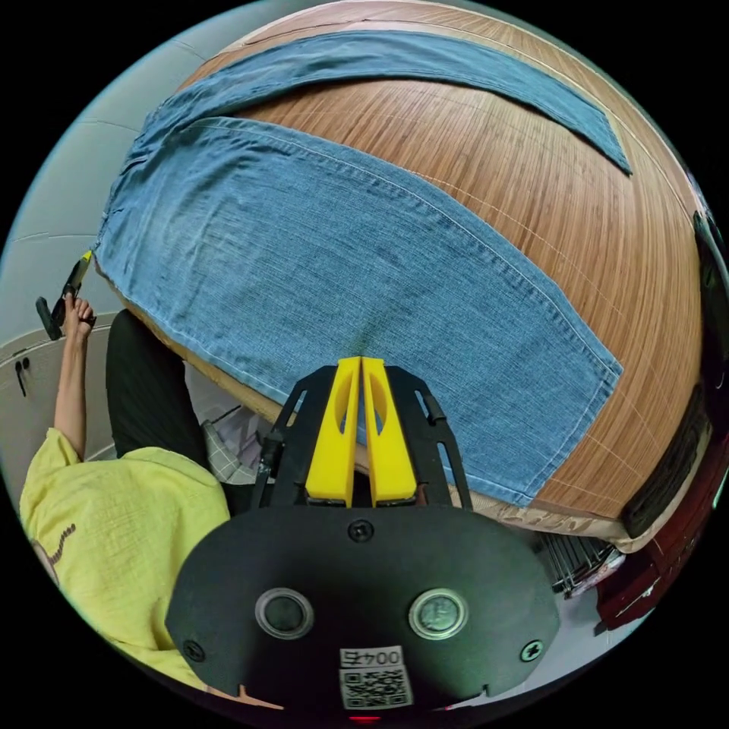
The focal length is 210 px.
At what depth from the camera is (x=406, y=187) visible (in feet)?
0.495

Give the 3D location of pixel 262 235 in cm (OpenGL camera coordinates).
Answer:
(-10.5, 13.9, -18.3)

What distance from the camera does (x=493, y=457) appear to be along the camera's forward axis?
0.656 feet

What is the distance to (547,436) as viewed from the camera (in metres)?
0.183

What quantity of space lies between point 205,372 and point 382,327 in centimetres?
24.3

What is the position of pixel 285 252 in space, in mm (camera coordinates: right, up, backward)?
(-76, 115, -185)

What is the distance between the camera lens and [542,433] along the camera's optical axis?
18.4 centimetres

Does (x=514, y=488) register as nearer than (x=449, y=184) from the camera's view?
No

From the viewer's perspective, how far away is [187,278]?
21.1cm

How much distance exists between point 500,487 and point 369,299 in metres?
0.264

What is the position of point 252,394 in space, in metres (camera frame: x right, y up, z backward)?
(-0.131, -0.031, -0.233)

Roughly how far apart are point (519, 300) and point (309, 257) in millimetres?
202

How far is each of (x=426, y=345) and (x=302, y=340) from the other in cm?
11.8

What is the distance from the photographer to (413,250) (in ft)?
0.550

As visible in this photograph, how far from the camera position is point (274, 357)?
0.689 ft

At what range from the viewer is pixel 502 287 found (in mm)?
162

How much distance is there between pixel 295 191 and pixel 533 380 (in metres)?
0.309

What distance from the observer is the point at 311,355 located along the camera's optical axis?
0.204 metres

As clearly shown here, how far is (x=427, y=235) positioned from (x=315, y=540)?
212 mm
